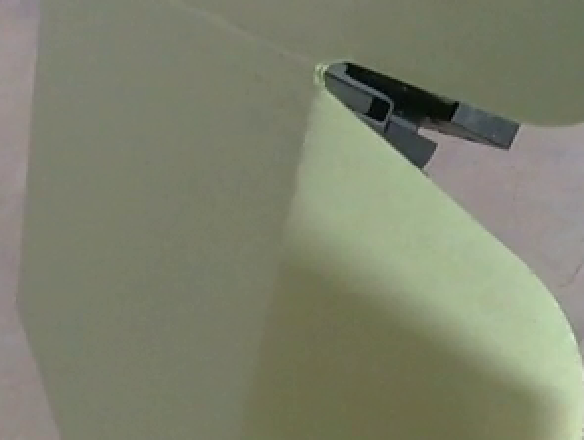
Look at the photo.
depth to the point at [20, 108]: 495 mm.
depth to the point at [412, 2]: 75 mm.
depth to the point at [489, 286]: 86 mm.
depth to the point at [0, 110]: 496 mm.
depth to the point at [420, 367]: 86 mm.
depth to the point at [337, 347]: 86 mm.
